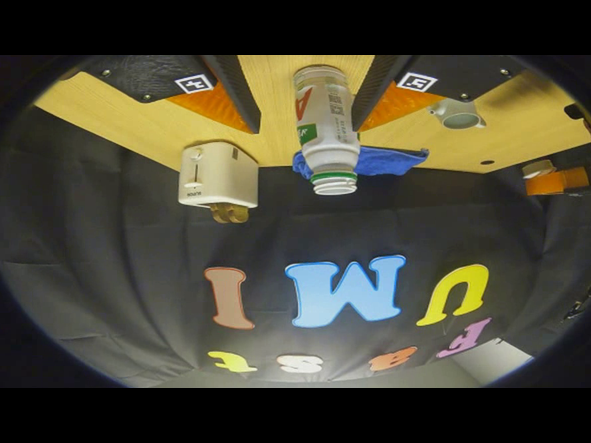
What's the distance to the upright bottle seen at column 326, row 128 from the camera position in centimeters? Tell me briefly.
Close to 17.1 cm.

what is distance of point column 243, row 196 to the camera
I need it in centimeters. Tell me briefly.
It's roughly 45.9 cm from the lens.

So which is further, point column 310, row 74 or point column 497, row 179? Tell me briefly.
That would be point column 497, row 179.

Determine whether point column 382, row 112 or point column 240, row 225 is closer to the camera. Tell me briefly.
Point column 382, row 112 is nearer the lens.

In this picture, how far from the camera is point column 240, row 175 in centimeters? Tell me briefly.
Somewhere near 43.6 cm.

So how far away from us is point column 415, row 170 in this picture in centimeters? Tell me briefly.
Looks like 60.7 cm.

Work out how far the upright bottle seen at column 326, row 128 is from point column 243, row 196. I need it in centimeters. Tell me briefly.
Best guess: 32.1 cm.

